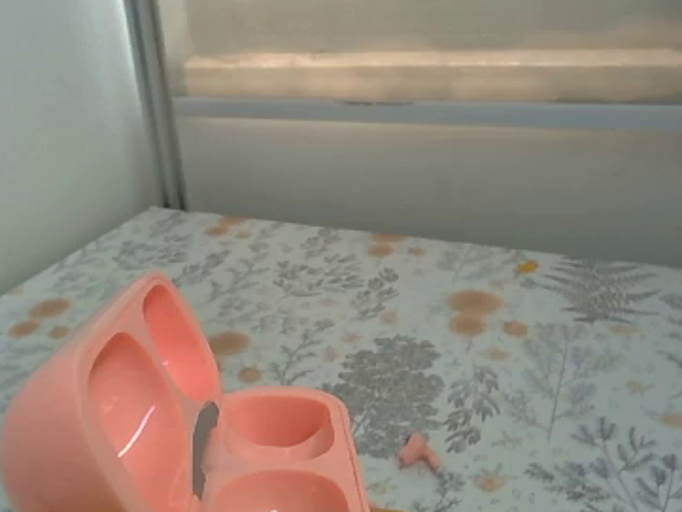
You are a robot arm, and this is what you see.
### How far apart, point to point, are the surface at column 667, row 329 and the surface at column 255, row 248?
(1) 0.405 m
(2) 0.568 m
(1) 0.405 m

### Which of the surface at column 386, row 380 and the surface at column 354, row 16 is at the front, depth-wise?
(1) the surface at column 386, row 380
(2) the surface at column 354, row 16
(1) the surface at column 386, row 380

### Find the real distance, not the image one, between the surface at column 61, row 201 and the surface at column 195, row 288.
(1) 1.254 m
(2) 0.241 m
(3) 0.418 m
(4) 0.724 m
(2) 0.241 m

